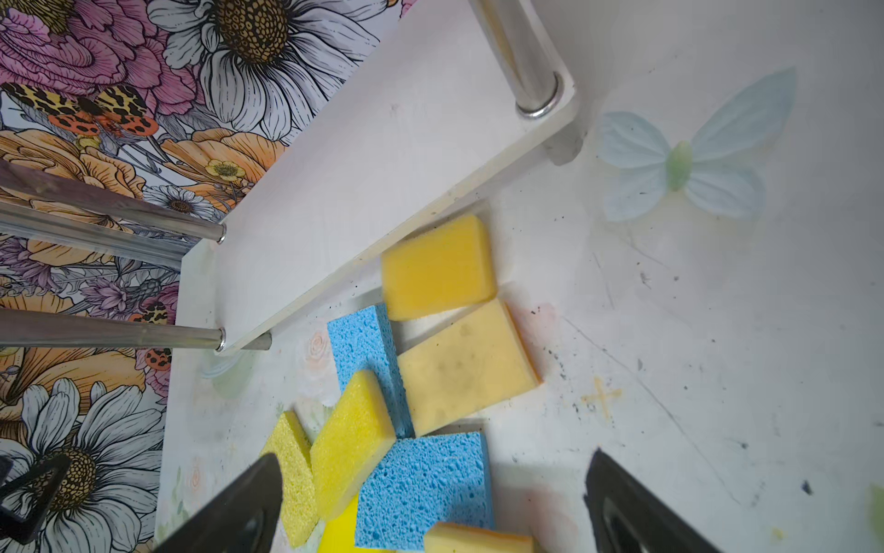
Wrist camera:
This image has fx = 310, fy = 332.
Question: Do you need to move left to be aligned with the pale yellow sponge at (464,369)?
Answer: no

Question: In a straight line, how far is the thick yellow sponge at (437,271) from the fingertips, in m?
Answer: 0.201 metres

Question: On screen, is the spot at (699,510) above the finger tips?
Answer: no

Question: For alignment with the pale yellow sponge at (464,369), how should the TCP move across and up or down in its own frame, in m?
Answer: right by 0.024 metres, then down by 0.083 metres

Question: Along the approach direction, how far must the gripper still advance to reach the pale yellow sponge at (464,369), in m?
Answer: 0.140 metres

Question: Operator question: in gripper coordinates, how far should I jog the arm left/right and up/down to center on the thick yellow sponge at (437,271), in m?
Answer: right by 0.001 metres, then down by 0.026 metres

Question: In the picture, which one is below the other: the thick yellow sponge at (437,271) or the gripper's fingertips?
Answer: the gripper's fingertips

